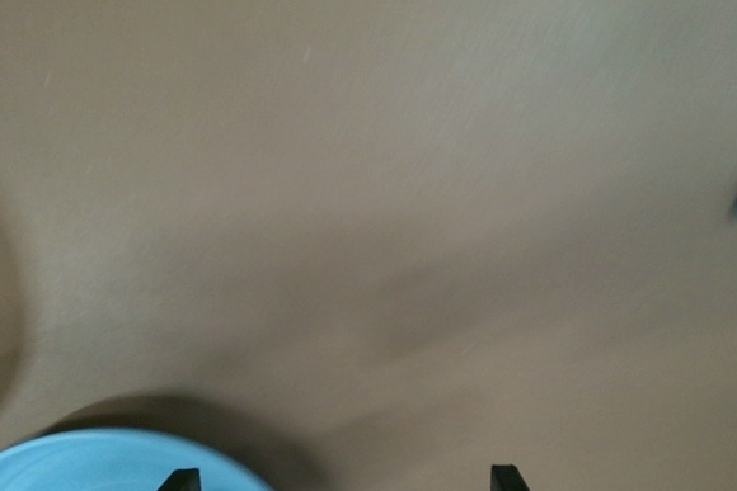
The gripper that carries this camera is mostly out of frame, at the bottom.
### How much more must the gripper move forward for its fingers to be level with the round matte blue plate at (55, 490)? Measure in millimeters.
76 millimeters.

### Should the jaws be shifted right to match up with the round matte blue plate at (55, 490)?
no

